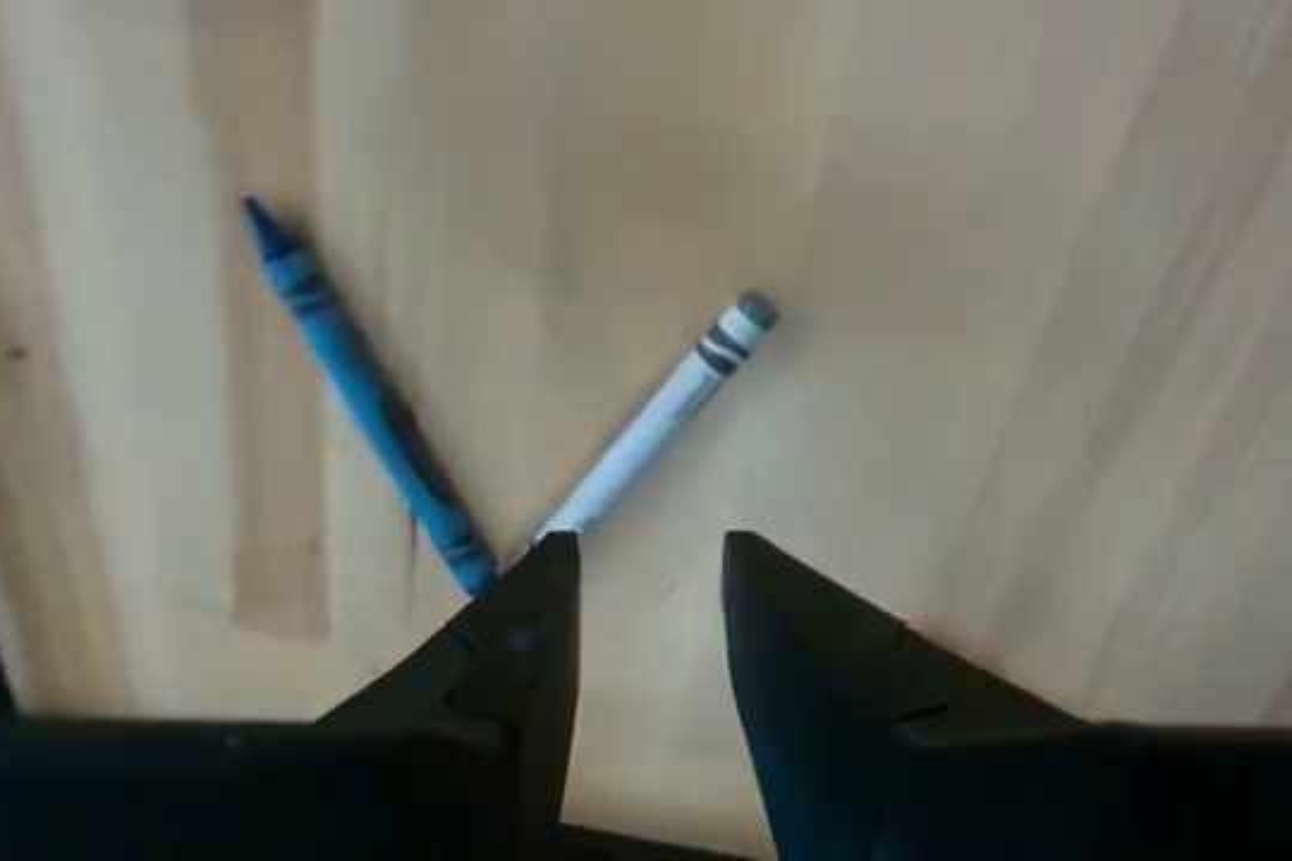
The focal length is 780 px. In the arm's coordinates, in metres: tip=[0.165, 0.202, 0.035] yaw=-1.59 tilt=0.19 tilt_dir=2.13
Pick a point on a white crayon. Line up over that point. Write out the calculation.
White crayon: pixel (656, 424)
Going straight down, the gripper lands at: (679, 432)
Gap right in the picture ≈ -0.005 m
Gap up in the picture ≈ 0.001 m
Picture right, in the arm's axes = (cos(yaw), sin(yaw)) = (cos(-1.59), sin(-1.59)) = (-0.019, -1.000)
Picture up, in the arm's axes = (-sin(yaw), cos(yaw)) = (1.000, -0.019)
Move = gap right × picture right + gap up × picture up = -0.005 × (-0.019, -1.000) + 0.001 × (1.000, -0.019) = (0.001, 0.005) m
New position = tip + move = (0.165, 0.202) + (0.001, 0.005) = (0.166, 0.207) m
Distance to move = √(0.001² + 0.005²) = 0.005 m
Lined up already (within 0.02 m)? 0.005 < 0.02, so yes
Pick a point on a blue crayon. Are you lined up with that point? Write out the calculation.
Blue crayon: pixel (362, 395)
Going straight down, the gripper lands at: (679, 432)
Gap right in the picture ≈ -0.063 m
Gap up in the picture ≈ 0.005 m
Picture right, in the arm's axes = (cos(yaw), sin(yaw)) = (cos(-1.59), sin(-1.59)) = (-0.019, -1.000)
Picture up, in the arm's axes = (-sin(yaw), cos(yaw)) = (1.000, -0.019)
Move = gap right × picture right + gap up × picture up = -0.063 × (-0.019, -1.000) + 0.005 × (1.000, -0.019) = (0.006, 0.063) m
New position = tip + move = (0.165, 0.202) + (0.006, 0.063) = (0.171, 0.265) m
Distance to move = √(0.006² + 0.063²) = 0.063 m
Lined up (within 0.02 m)? 0.063 ≥ 0.02, so no
